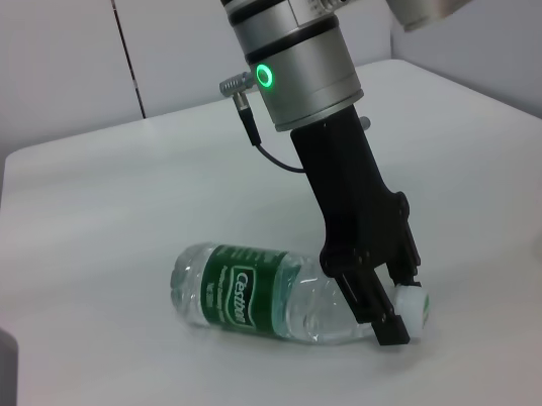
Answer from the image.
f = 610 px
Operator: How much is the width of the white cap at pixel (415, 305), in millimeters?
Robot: Around 21 mm, I'd say.
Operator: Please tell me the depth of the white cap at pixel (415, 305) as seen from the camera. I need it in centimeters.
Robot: I'd estimate 39.6 cm.
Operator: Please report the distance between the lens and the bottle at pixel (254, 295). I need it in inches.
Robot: The depth is 16.1 in.
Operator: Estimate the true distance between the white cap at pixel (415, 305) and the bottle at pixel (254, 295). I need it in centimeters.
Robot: Best guess: 10.5 cm.
